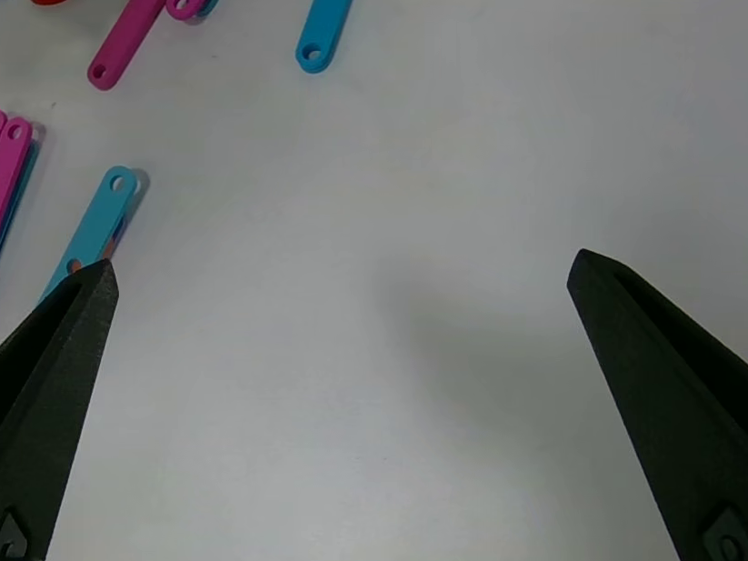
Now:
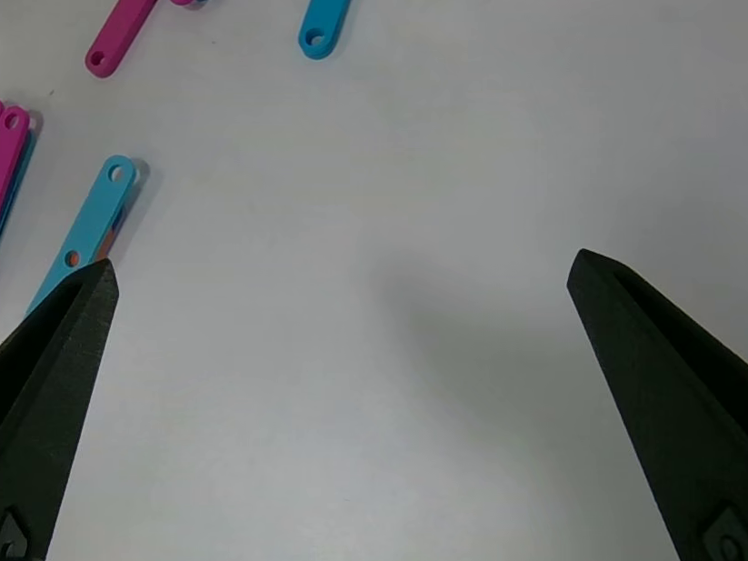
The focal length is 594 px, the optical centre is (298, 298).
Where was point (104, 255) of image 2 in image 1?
[105, 258]
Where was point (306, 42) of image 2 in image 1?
[303, 56]
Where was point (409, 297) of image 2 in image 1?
[404, 304]
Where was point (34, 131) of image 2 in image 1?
[36, 142]
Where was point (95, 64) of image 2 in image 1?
[97, 76]
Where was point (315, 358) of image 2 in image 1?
[312, 364]
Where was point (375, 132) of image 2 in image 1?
[370, 143]
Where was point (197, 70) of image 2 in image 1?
[197, 83]
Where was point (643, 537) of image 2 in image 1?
[634, 537]
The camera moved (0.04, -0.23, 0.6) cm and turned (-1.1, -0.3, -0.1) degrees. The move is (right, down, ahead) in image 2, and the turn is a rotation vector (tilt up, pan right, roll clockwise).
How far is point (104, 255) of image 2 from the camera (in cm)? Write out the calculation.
Match in image 1: (105, 258)
Lens distortion: small
Corrected for the turn = (105, 258) rotated by (1.1, 0.3, 0.1) degrees = (108, 246)
Parallax in y = 246 - 255 = -9 px, too small to triangulate
Depth ≈ 31.4 cm
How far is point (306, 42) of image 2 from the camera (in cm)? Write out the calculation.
Match in image 1: (303, 56)
Lens distortion: small
Corrected for the turn = (303, 56) rotated by (1.1, 0.3, 0.1) degrees = (307, 43)
Parallax in x = 307 - 306 = 1 px, too small to triangulate
Depth ≈ 29.6 cm
